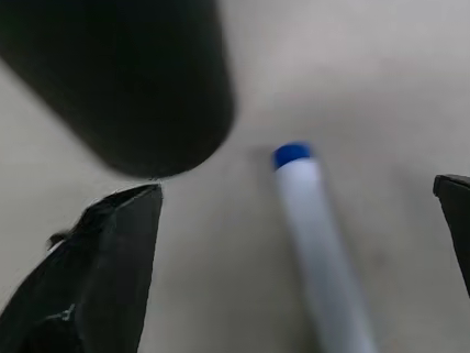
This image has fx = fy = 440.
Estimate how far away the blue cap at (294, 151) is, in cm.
15.5
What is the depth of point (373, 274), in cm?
13.4
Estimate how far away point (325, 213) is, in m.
0.142
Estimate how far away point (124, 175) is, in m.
0.165
